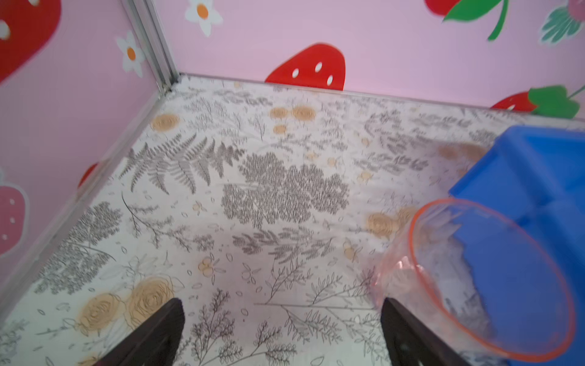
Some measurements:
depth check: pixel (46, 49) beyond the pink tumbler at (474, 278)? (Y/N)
Y
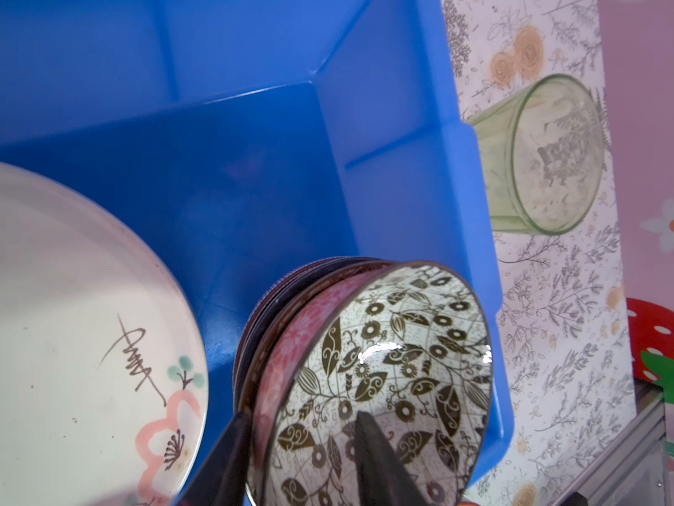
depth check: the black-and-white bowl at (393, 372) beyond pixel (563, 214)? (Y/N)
N
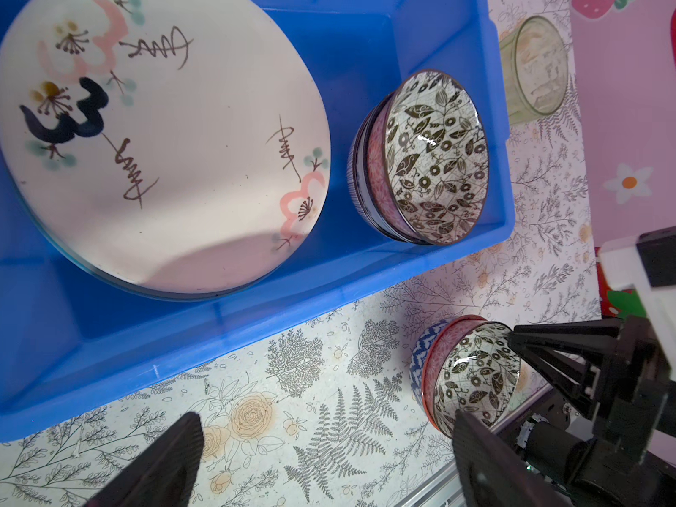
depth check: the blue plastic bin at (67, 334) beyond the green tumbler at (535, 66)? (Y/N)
N
